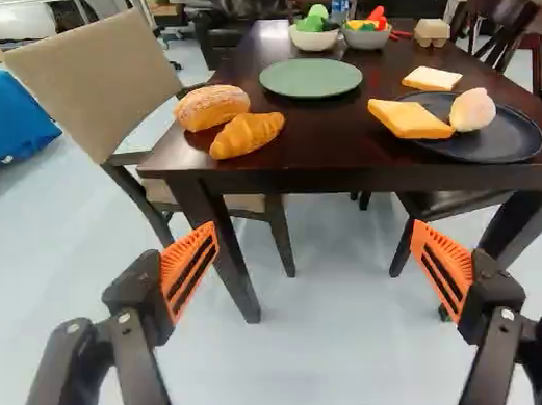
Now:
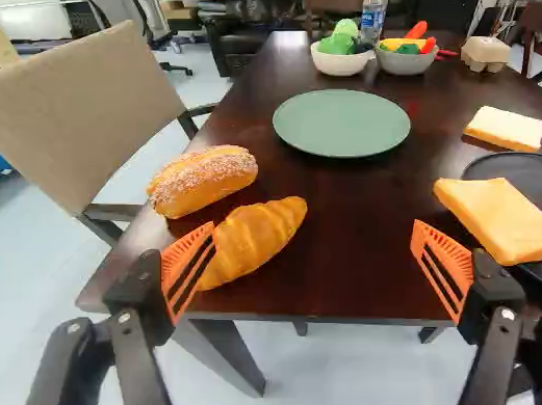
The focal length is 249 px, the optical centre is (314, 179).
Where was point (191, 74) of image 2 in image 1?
[180, 67]
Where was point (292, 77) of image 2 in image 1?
[275, 52]
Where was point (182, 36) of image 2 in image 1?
[168, 33]
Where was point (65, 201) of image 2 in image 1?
[95, 148]
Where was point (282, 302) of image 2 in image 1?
[267, 163]
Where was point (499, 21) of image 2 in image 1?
hidden
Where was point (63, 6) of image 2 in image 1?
[48, 5]
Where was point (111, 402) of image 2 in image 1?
hidden
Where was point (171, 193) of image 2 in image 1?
[192, 110]
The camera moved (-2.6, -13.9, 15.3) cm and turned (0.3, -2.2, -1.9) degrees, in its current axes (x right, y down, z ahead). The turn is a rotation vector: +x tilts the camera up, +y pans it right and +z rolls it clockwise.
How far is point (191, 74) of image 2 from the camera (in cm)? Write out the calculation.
In image 1: (180, 67)
Lens distortion: small
Corrected for the turn = (180, 67) rotated by (-0.3, 2.2, 1.9) degrees = (196, 67)
Disparity in y = 67 - 74 = -7 px, too small to triangulate
Estimated depth ≈ 272.2 cm
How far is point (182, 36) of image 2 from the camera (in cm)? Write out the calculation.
In image 1: (168, 33)
Lens distortion: small
Corrected for the turn = (168, 33) rotated by (-0.3, 2.2, 1.9) degrees = (186, 33)
Disparity in x = 186 - 182 = 4 px, too small to triangulate
Estimated depth ≈ 359.2 cm
